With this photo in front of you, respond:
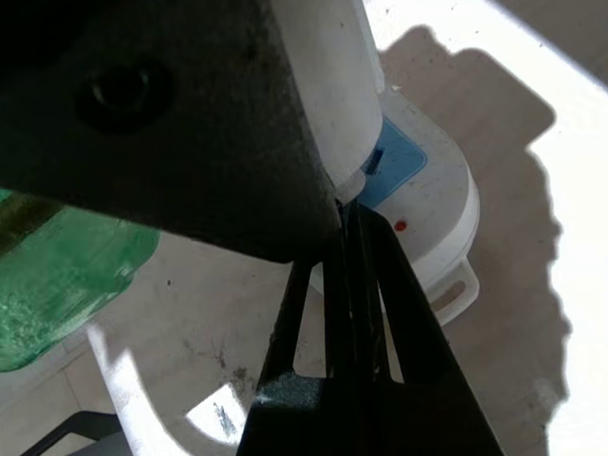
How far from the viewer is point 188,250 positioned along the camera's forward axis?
0.174 meters

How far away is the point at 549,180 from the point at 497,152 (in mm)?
17

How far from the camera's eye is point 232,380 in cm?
15.5

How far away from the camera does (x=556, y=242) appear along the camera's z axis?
0.141m

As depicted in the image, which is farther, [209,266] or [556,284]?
[209,266]

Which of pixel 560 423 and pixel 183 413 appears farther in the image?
pixel 183 413

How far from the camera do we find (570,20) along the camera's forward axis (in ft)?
0.530

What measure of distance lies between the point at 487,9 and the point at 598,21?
3.4cm

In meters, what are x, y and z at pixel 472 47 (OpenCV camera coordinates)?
(0.054, -0.058, 0.165)

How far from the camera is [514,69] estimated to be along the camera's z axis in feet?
0.525

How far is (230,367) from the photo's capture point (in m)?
0.156

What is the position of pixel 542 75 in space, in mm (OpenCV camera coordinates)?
(72, -46, 157)

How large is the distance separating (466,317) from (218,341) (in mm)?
74

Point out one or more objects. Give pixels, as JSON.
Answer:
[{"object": "power strip", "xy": [431, 206]}]

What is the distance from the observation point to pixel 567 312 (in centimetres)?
13.5

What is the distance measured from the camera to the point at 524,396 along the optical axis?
0.431 feet

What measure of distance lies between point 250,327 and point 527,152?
0.097 m
